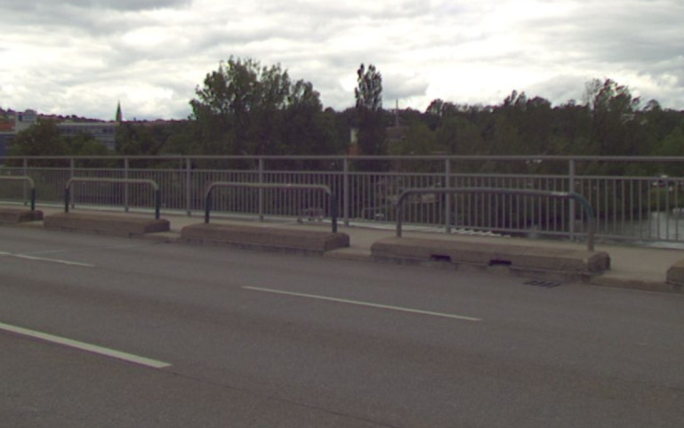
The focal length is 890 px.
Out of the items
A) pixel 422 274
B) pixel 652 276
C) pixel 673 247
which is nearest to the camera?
pixel 652 276

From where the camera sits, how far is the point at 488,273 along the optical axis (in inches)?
441

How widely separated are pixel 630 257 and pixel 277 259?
475 centimetres

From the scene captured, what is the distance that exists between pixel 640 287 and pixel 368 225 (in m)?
8.31

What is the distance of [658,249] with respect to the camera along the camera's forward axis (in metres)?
12.5

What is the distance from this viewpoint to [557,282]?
34.9 ft

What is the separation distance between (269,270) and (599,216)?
5.29m

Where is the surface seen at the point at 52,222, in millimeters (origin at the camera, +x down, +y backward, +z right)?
(146, -17853, -5873)

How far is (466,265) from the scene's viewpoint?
1161 cm

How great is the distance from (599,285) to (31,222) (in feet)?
40.5

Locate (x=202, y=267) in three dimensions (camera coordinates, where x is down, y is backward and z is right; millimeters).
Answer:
(664, -11607, -1820)

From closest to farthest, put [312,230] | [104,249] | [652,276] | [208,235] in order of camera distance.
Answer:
[652,276] → [104,249] → [208,235] → [312,230]

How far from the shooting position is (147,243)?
14.9m

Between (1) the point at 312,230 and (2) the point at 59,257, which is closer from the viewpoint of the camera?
(2) the point at 59,257

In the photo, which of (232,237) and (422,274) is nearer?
(422,274)

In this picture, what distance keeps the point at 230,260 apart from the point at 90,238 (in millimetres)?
4390

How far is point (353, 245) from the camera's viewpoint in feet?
44.7

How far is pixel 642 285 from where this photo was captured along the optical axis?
1010cm

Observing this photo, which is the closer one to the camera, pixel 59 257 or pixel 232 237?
pixel 59 257

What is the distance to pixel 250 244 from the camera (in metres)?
14.2

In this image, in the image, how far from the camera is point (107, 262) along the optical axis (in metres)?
12.0

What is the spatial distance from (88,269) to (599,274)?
620 cm

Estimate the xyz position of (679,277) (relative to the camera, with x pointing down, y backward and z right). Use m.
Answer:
(0.66, -9.96, 3.70)
